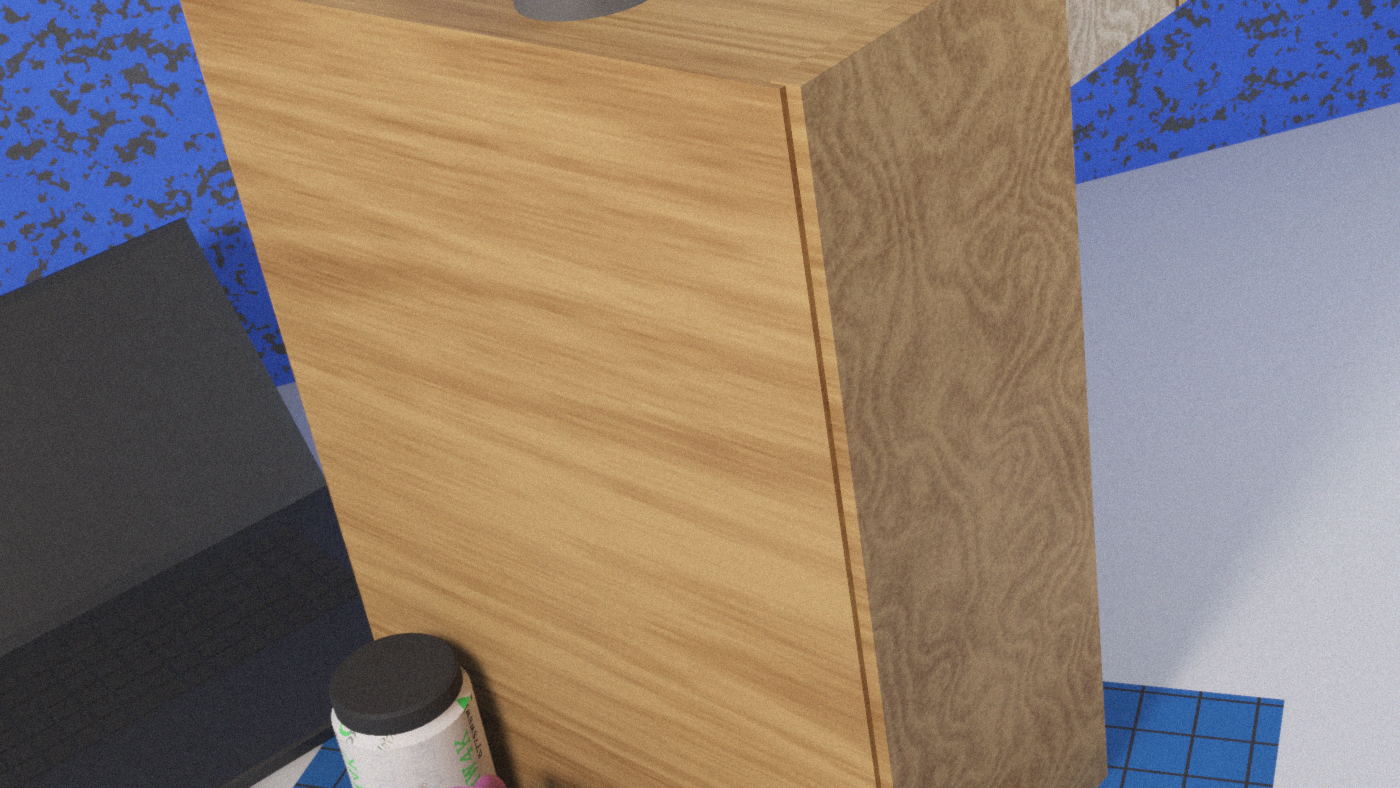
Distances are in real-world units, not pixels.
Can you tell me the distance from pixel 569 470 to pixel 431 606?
19.5cm

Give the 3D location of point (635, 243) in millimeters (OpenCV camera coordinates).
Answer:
(-26, -61, 787)

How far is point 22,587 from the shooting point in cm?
128.2

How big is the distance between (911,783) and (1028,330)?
212mm

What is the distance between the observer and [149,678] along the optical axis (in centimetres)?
122.2

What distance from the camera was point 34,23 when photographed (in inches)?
53.86

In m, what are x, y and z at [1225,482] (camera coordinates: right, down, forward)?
(0.340, 0.057, 1.250)

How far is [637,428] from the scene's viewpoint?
85.0 cm

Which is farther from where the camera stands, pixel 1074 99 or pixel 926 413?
pixel 1074 99

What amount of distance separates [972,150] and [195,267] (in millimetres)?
755

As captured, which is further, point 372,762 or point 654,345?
point 372,762

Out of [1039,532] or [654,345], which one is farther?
[1039,532]

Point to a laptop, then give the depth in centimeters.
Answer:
(158,536), 132.8 centimeters

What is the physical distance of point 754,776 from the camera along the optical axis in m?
0.928

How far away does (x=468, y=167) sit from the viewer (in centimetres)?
83.6

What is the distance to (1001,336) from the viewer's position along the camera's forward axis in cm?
84.0

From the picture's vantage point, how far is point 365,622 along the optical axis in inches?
48.81

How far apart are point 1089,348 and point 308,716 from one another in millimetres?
621
